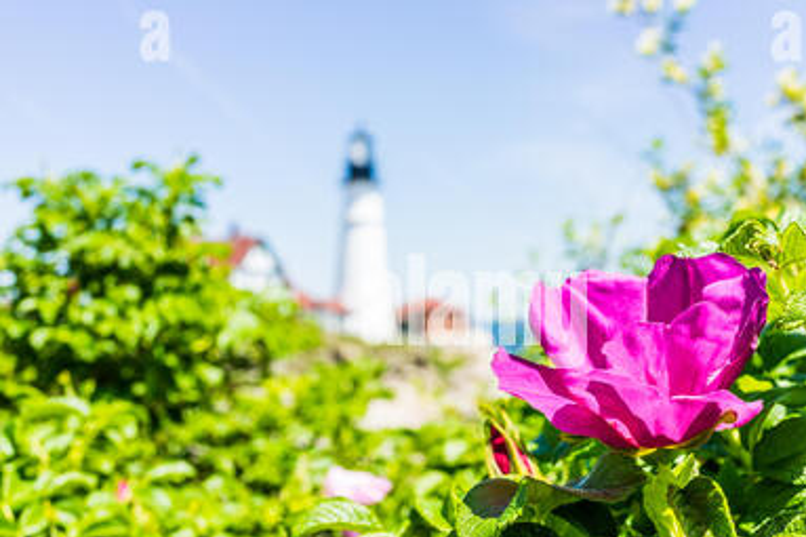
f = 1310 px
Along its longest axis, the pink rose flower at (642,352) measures 79mm.
